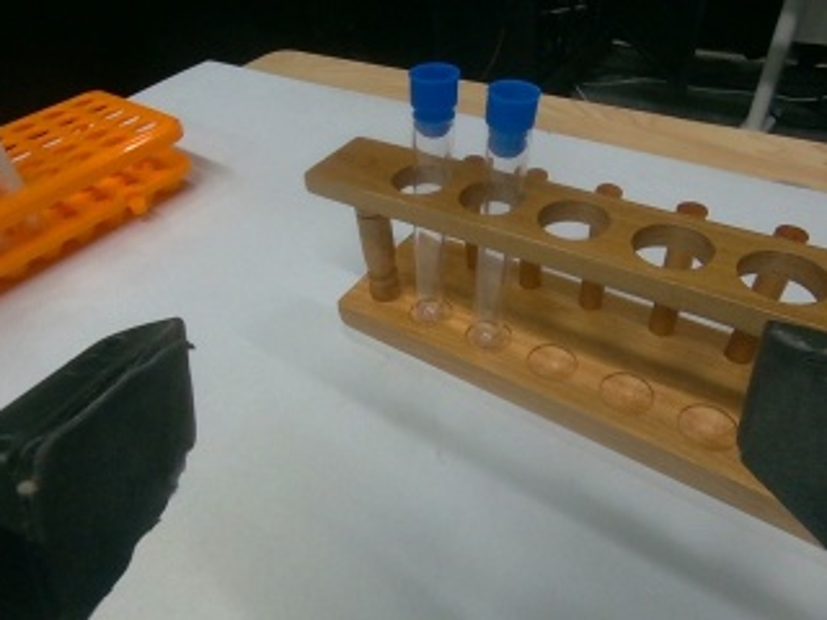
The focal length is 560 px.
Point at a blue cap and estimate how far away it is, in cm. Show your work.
Position in the image: (512, 94)
Edges: (512, 81), (512, 156)
Size in pixels = 156 - 81 = 75 px
Real size: about 2.3 cm
Distance = focal length * real size / size in pixels = 560 * 2.3 / 75 = 17.2 cm
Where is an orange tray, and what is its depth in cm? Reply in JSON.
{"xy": [99, 161], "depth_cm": 34.2}
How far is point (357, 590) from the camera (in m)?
0.187
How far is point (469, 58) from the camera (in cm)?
152.7
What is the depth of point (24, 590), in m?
0.057
